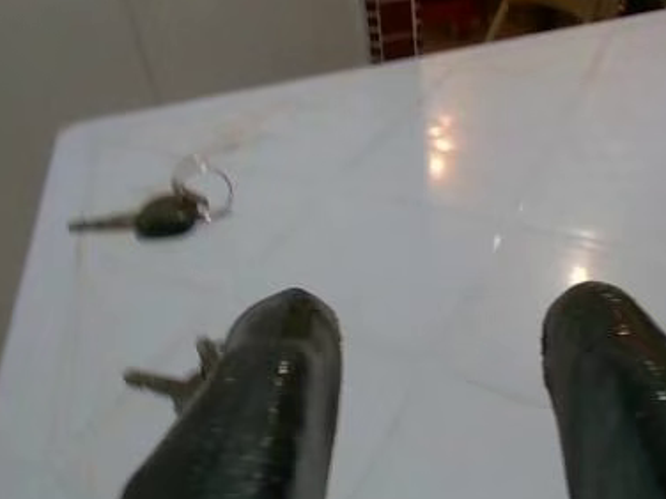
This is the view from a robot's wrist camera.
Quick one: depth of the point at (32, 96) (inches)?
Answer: 37.8in
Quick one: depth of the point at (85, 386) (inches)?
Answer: 11.8in
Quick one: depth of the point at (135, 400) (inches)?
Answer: 11.3in
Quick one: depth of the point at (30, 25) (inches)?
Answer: 36.7in
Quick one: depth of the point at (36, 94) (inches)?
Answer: 37.8in
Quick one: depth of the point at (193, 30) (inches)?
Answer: 37.6in
